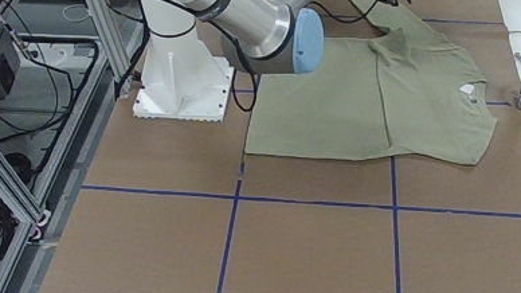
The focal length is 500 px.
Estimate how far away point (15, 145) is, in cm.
231.8
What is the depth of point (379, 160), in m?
1.322
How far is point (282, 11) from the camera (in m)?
0.876
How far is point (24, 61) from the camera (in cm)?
266.7
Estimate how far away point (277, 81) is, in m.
1.504
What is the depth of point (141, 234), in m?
1.189
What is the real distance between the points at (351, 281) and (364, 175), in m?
0.317
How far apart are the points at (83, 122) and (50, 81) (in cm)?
27.3
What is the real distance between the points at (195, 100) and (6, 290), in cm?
117.1
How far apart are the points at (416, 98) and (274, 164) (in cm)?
48.9
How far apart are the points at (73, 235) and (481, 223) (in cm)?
98.7
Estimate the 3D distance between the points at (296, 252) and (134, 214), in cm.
41.4
